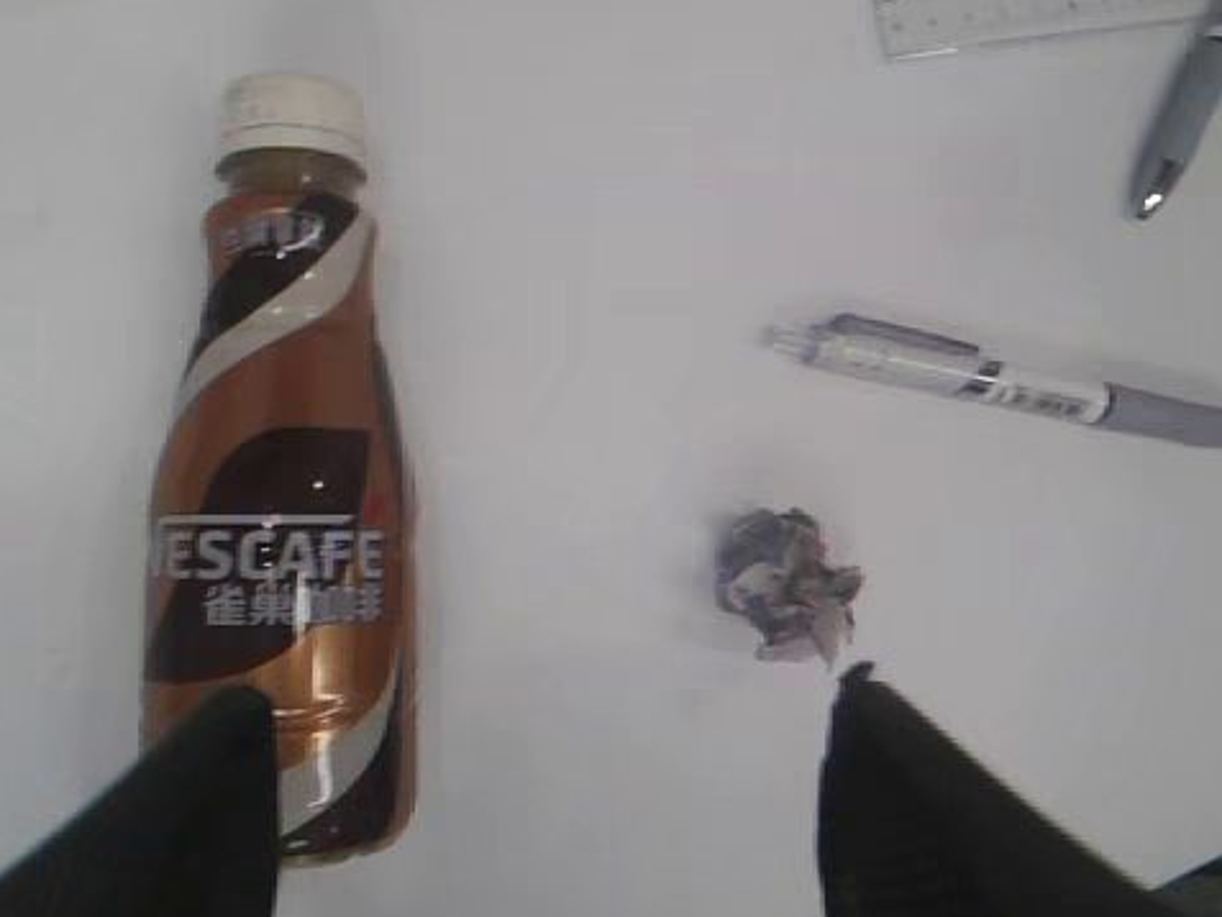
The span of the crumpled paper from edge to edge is 1.4 inches.
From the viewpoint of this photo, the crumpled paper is 12.0 inches away.
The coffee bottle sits 9.8 inches from the camera.
